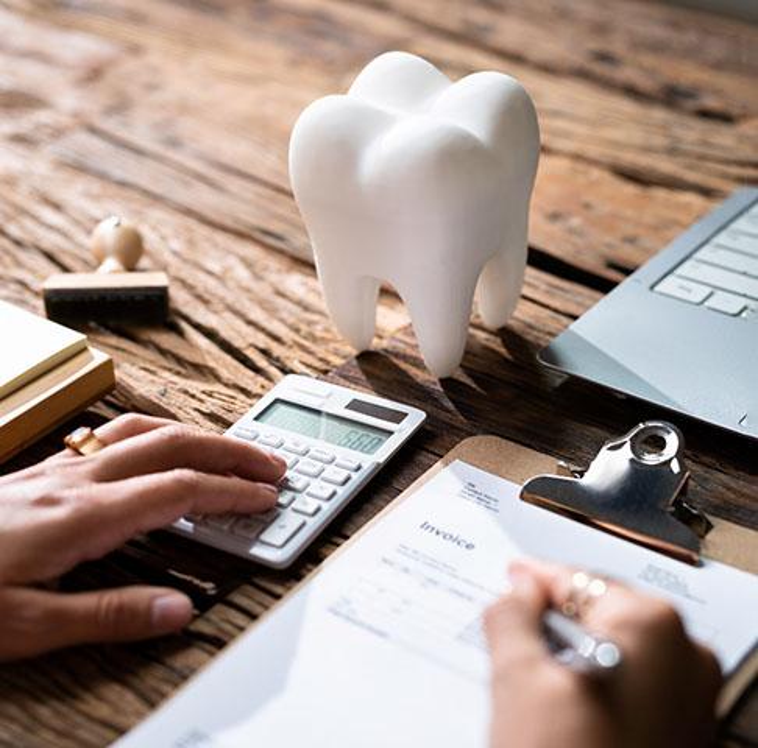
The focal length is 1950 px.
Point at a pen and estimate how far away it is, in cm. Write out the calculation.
Pixel: (579, 645)
Edge pixels: (543, 620), (616, 669)
Span in pixels = √((616 − 543)² + (669 − 620)²) = 88 px
Real span ≈ 4.0 cm
Depth = focal length × real span ÷ span in pixels = 1950 × 4.0 ÷ 88 = 88.6 cm
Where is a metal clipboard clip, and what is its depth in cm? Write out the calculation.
Pixel: (630, 491)
Edge pixels: (527, 480), (710, 522)
Span in pixels = √((710 − 527)² + (522 − 480)²) = 188 px
Real span ≈ 9.6 cm
Depth = focal length × real span ÷ span in pixels = 1950 × 9.6 ÷ 188 = 99.6 cm
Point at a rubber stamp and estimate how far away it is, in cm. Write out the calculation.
Pixel: (109, 282)
Edge pixels: (46, 303), (164, 273)
Span in pixels = √((164 − 46)² + (303 − 273)²) = 122 px
Real span ≈ 7.6 cm
Depth = focal length × real span ÷ span in pixels = 1950 × 7.6 ÷ 122 = 121.5 cm
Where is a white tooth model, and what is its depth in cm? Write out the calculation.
Pixel: (418, 198)
Edge pixels: (412, 55), (437, 376)
Span in pixels = √((437 − 412)² + (376 − 55)²) = 322 px
Real span ≈ 17.7 cm
Depth = focal length × real span ÷ span in pixels = 1950 × 17.7 ÷ 322 = 107.2 cm
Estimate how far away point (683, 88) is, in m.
1.580
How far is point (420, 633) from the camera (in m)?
0.930
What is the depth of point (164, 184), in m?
1.399
